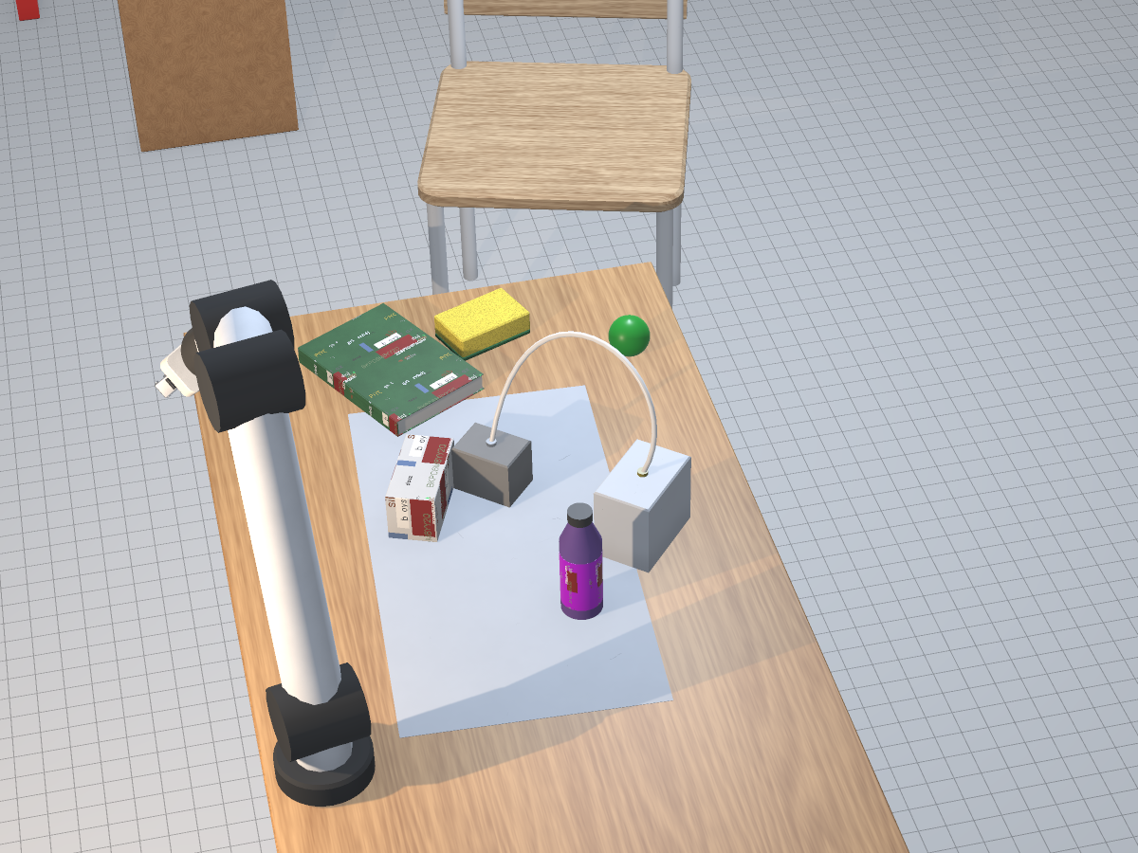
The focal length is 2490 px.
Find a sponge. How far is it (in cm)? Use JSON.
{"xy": [482, 324], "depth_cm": 338.4}
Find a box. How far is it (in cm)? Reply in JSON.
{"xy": [420, 488], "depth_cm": 307.5}
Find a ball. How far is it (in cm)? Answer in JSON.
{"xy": [629, 335], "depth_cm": 334.3}
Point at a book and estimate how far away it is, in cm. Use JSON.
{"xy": [391, 369], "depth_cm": 332.9}
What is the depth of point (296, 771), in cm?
276.3
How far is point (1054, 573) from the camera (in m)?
4.02
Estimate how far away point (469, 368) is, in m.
3.33
